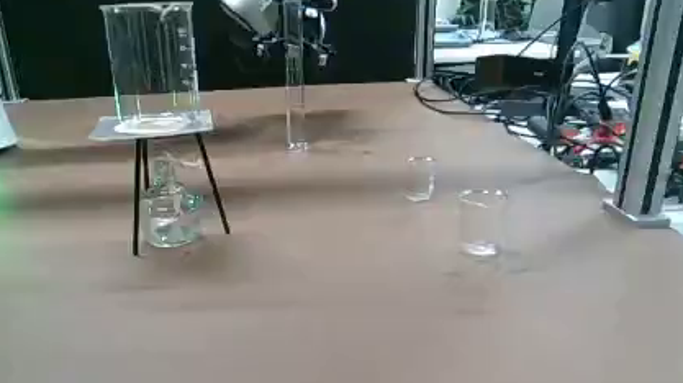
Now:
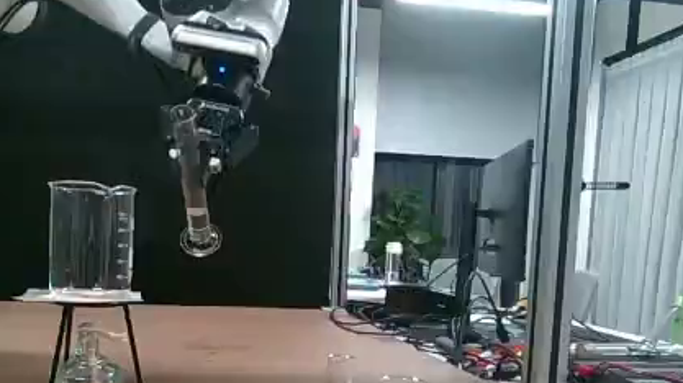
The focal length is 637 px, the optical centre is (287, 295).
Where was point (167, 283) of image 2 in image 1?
[241, 65]
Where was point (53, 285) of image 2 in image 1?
[122, 113]
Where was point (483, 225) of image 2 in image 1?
out of view
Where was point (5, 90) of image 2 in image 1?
out of view
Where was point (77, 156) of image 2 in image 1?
out of view
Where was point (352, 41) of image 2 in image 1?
out of view
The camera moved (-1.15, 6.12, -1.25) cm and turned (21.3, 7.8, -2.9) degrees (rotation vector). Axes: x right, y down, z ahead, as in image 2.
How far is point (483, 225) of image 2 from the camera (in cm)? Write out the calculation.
Same point in image 1: out of view, so can't triangulate
Estimated depth ~ 170.1 cm
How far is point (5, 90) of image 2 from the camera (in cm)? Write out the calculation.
Same point in image 1: out of view, so can't triangulate
Estimated depth ~ 175.2 cm
